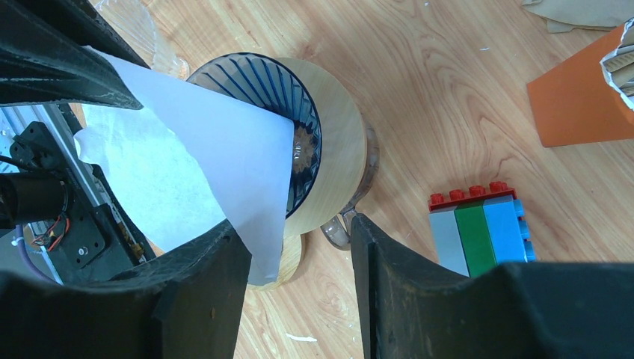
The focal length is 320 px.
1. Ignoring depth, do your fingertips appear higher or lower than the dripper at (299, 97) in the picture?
Lower
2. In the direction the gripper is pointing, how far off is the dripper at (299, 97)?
5.3 centimetres
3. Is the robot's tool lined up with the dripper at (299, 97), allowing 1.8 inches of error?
Yep
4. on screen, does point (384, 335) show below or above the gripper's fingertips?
Below
